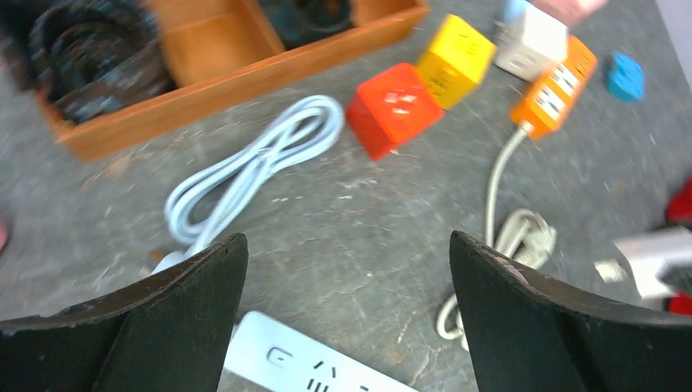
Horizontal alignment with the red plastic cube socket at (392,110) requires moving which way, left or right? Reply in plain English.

Compared with the jaws, the red plastic cube socket at (392,110) is off to the right.

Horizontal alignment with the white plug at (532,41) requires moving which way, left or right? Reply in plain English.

Compared with the jaws, the white plug at (532,41) is off to the right.

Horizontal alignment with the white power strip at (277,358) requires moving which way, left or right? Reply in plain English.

Compared with the jaws, the white power strip at (277,358) is off to the left.

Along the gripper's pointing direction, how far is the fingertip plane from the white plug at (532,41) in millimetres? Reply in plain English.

To be level with the white plug at (532,41), the gripper must still advance 309 mm.

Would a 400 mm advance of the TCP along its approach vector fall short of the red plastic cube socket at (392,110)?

No

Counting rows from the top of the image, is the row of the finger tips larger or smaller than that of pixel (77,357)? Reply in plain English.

The row number is smaller for the finger tips.

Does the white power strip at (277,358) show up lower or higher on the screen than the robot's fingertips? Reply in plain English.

In the camera image, the white power strip at (277,358) appears lower than the robot's fingertips.

